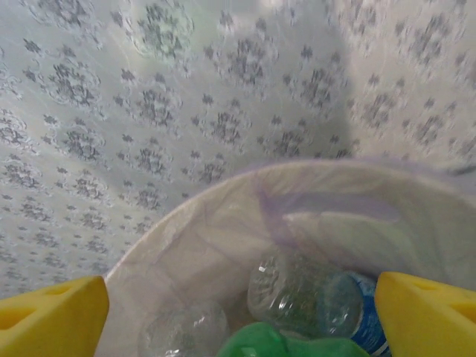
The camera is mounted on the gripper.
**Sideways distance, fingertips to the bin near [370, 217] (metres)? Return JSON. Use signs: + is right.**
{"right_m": 0.088}

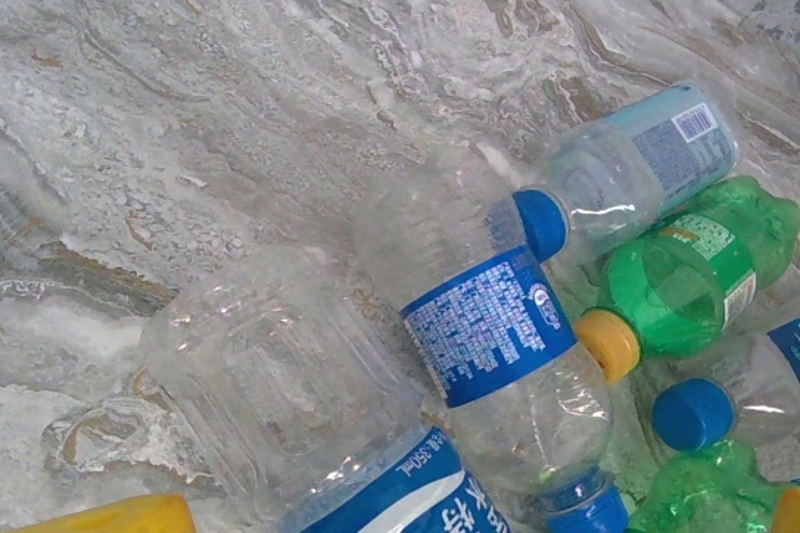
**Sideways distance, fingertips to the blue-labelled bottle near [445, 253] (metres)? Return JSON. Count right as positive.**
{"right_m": -0.011}

